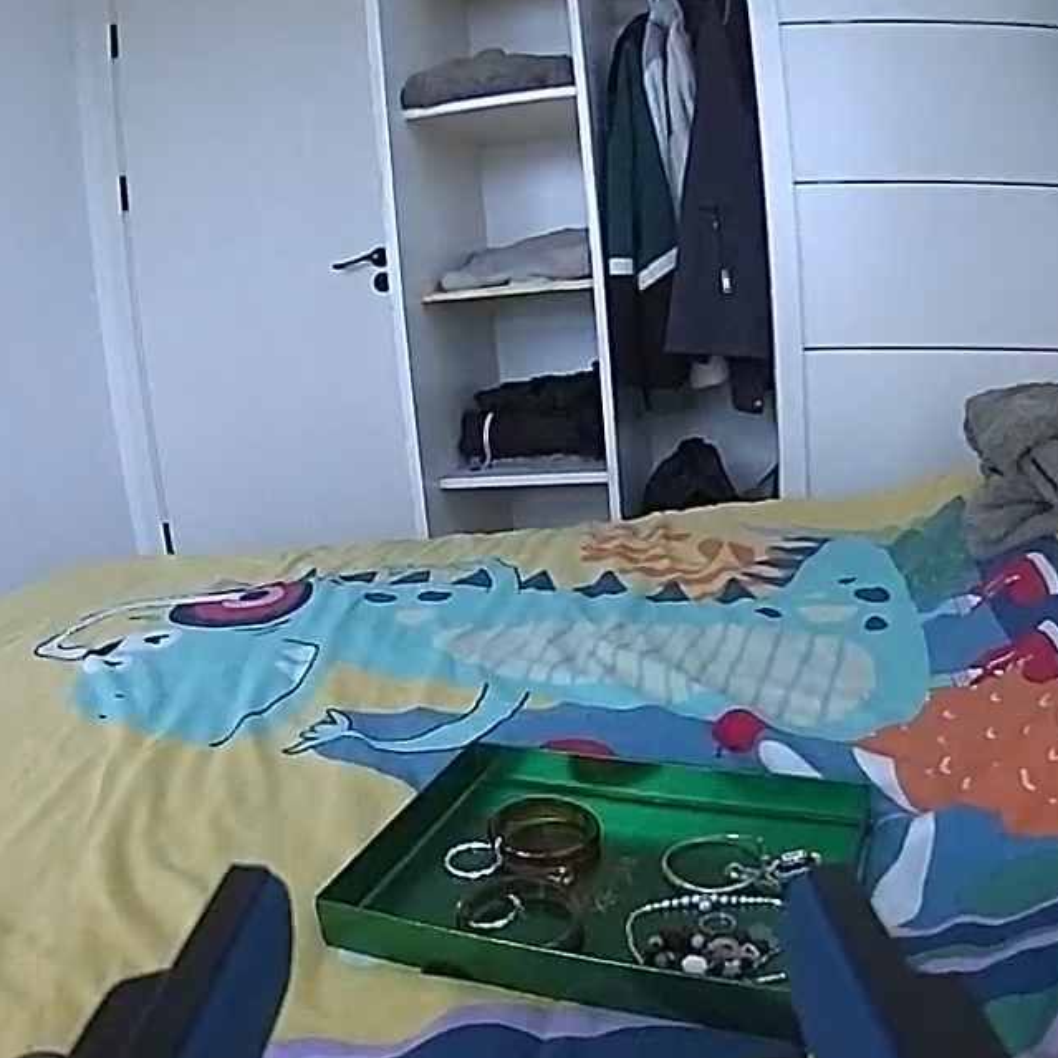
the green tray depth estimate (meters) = 0.627
